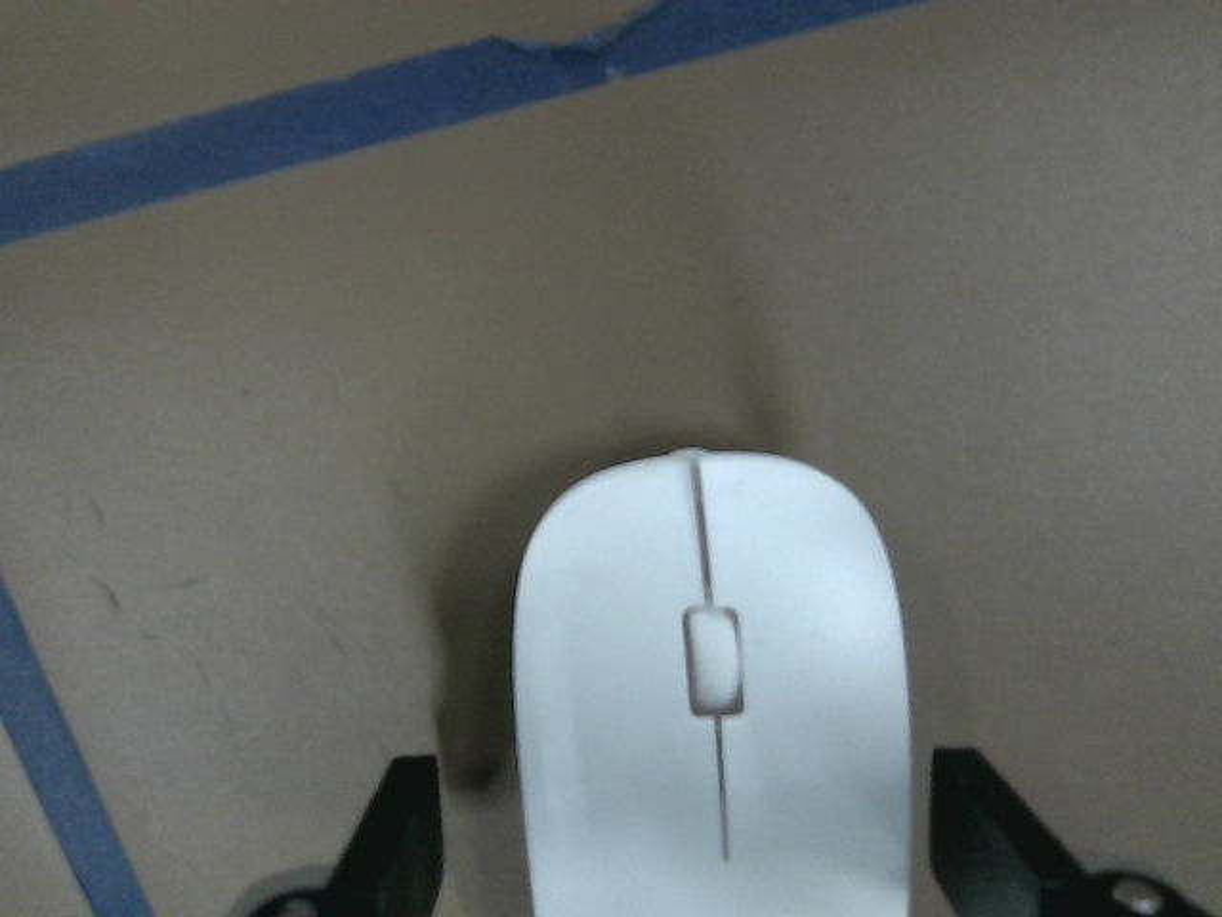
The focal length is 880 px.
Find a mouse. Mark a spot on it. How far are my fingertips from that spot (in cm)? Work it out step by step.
Where the fingertips would meet: at (682, 784), depth ≈ 16.0 cm
Mouse: at (711, 673), depth ≈ 12.5 cm
Forward = object depth - fingertip depth = 12.5 - 16.0 = -3.5 cm
Right of the fingertips ≈ 0.2 cm
Down from the fingertips ≈ -2.9 cm
Distance = √(forward² + right² + down²) = √((-3.5)² + 0.2² + (-2.9)²) = 4.5 cm
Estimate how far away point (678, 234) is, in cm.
13.3
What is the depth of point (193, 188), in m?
0.128
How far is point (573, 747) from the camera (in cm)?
12.7
